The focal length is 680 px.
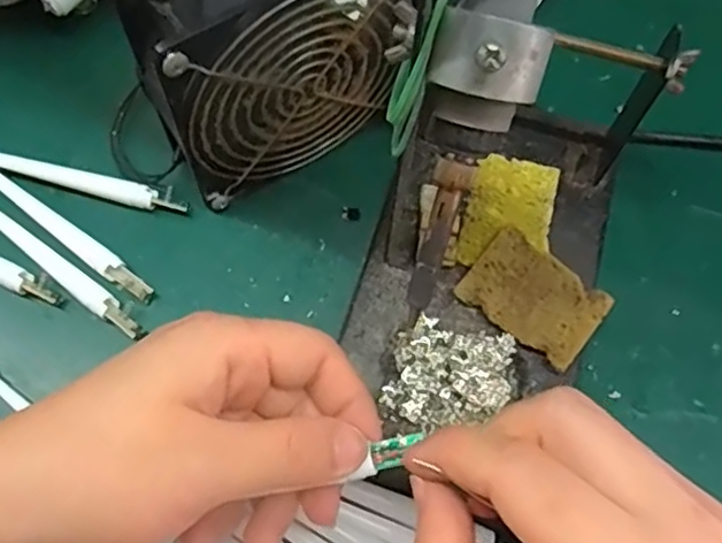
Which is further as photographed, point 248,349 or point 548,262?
point 548,262

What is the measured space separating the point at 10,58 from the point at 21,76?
0.013m

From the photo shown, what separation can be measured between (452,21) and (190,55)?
9.9 cm

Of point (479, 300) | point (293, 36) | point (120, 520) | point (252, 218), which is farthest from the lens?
point (252, 218)

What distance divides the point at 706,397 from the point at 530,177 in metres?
0.120

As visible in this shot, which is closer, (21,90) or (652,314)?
(652,314)

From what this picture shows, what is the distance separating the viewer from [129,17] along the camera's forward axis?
0.246m

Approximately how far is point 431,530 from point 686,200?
22.1 cm

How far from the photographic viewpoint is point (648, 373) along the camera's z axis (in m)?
0.313

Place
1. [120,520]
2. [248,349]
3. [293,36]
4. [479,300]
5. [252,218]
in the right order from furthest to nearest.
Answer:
1. [252,218]
2. [479,300]
3. [293,36]
4. [248,349]
5. [120,520]

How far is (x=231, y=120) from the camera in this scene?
276 millimetres

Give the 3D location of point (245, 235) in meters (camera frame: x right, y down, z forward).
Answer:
(-0.057, -0.018, 0.332)

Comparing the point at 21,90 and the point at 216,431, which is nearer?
the point at 216,431

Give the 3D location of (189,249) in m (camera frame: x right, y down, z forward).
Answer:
(-0.084, -0.011, 0.328)

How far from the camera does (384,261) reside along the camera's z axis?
31.4cm

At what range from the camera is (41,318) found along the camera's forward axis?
0.311m

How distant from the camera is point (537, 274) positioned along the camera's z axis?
30.4cm

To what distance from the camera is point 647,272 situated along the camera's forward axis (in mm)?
327

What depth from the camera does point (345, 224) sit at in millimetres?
333

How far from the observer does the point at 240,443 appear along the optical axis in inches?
7.62

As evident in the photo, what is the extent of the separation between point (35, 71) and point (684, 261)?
1.146 feet

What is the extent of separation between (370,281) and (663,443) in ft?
0.457

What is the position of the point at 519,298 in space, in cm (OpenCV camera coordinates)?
(6.7, 1.1, 30.0)
